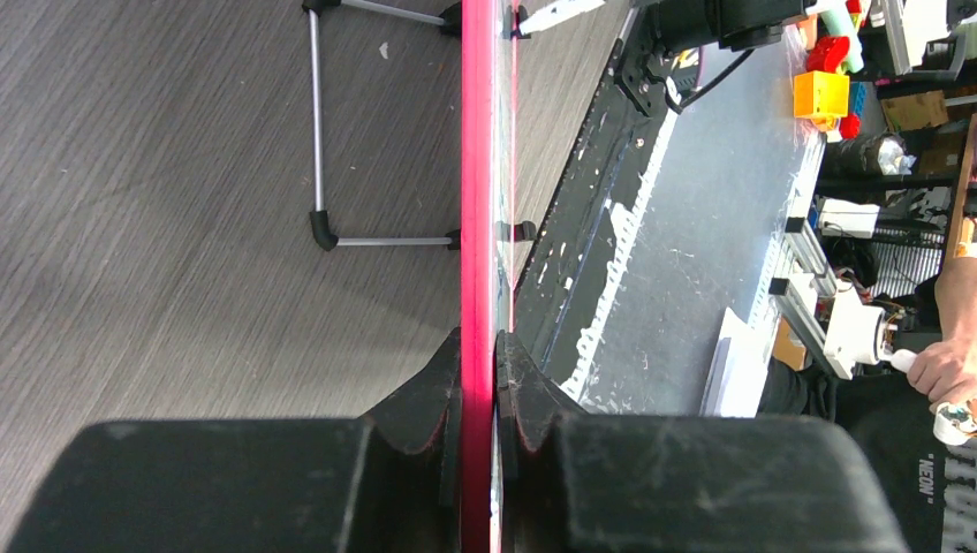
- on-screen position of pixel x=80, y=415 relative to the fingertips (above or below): below
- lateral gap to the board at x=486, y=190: right 2 millimetres
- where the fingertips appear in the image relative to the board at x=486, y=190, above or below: below
